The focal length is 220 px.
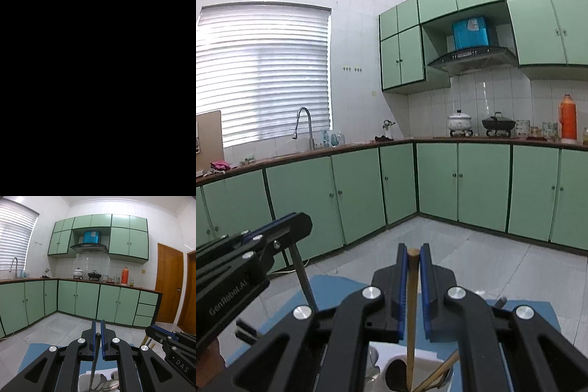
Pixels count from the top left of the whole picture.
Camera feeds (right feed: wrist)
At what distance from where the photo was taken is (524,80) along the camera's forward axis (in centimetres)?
154.6

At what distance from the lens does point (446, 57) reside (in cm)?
160.7

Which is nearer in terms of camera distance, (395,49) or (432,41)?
(432,41)

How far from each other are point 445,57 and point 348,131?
45.88 inches

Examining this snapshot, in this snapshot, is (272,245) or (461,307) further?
(272,245)

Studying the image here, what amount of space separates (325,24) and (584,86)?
2496 mm

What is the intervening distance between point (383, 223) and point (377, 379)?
1756 mm

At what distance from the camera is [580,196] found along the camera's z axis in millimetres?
1062

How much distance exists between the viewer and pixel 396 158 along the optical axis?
6.338ft

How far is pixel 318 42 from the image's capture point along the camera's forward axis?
1712 mm

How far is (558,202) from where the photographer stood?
3.913 ft

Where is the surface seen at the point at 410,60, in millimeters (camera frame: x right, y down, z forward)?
(151, -1347, 1915)

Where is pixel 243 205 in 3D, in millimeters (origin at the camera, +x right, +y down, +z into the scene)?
(-907, 58, 1135)

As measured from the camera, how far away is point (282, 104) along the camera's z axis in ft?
5.414

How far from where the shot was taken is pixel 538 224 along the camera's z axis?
4.411 ft

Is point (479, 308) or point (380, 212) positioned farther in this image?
point (380, 212)

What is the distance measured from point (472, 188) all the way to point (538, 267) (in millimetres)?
823
